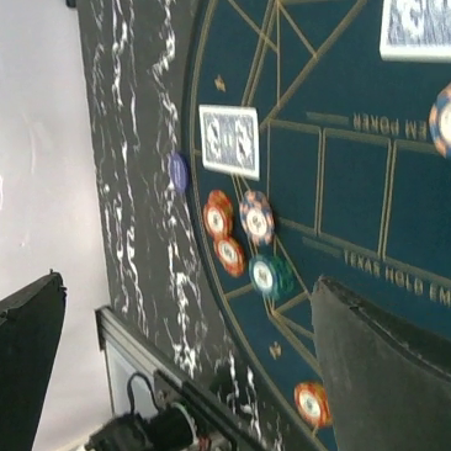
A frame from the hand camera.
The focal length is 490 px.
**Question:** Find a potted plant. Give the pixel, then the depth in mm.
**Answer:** No potted plant in view.

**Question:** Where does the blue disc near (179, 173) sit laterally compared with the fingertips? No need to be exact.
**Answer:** Left 12mm.

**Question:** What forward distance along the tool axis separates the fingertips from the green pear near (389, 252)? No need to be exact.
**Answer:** No green pear in this image.

